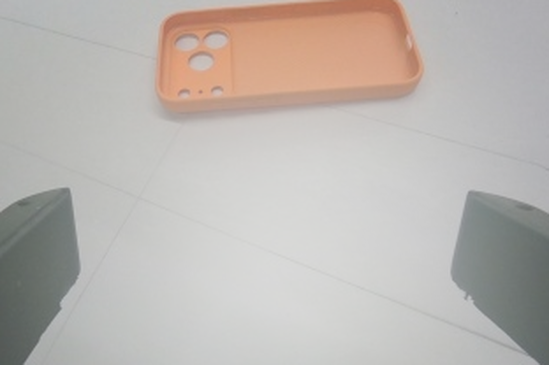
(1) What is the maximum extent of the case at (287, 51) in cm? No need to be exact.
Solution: 16 cm
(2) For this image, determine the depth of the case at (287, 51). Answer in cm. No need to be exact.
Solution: 24 cm
